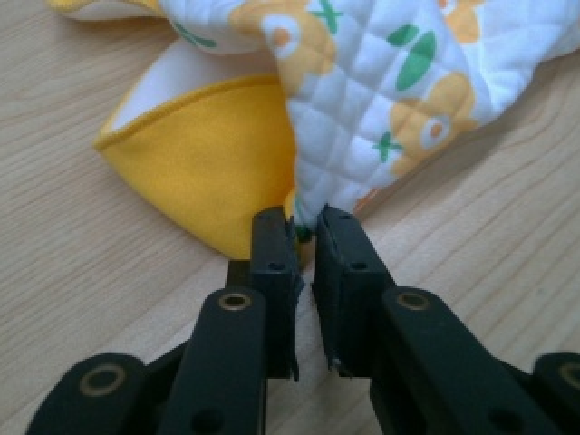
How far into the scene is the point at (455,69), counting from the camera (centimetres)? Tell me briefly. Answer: The depth is 9.4 centimeters.
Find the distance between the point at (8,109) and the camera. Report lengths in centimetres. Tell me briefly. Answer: Roughly 13.8 centimeters.
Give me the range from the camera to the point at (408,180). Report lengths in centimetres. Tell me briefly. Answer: The depth is 13.0 centimeters.
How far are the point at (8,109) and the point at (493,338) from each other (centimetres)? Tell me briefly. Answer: Somewhere around 17.8 centimeters.
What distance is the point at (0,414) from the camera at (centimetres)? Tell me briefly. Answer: Close to 9.5 centimeters.
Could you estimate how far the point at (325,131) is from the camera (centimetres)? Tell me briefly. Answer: The point at (325,131) sits about 8.4 centimeters away.
